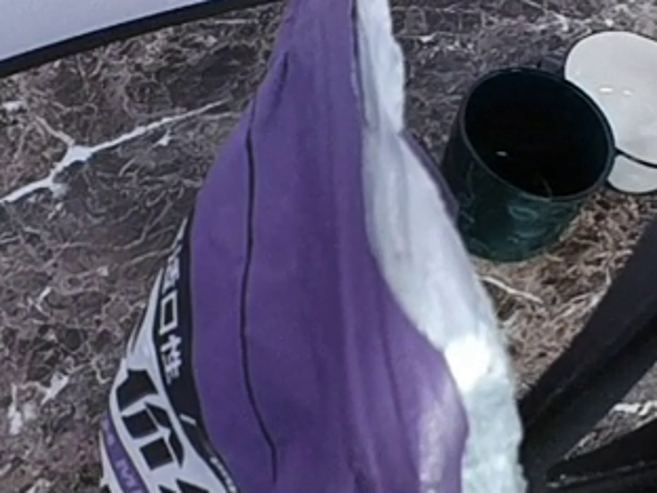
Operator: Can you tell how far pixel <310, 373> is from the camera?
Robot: 10.1 cm.
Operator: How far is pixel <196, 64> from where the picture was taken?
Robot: 48.1 cm.
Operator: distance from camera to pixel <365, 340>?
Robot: 9.0 cm.
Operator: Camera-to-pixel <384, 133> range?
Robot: 9.4 cm.
